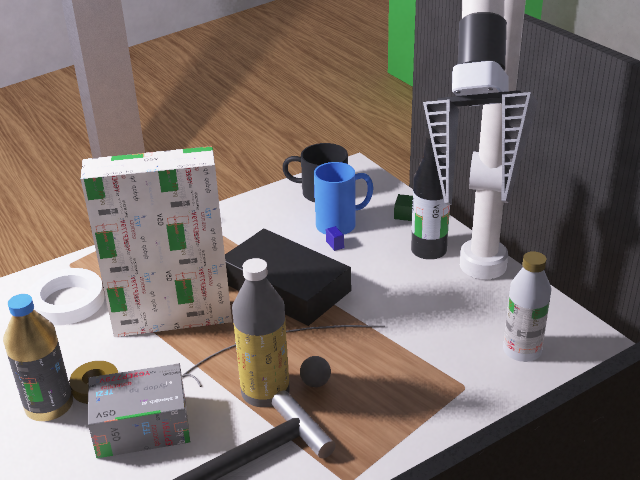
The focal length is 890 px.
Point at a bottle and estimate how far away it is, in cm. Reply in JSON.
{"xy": [527, 310], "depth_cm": 120.1}
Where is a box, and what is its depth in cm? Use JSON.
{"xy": [158, 239], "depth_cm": 123.5}
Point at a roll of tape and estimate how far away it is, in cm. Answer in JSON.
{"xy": [66, 281], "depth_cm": 141.6}
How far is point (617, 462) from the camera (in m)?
1.03
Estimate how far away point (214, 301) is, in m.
1.31
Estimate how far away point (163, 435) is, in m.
1.13
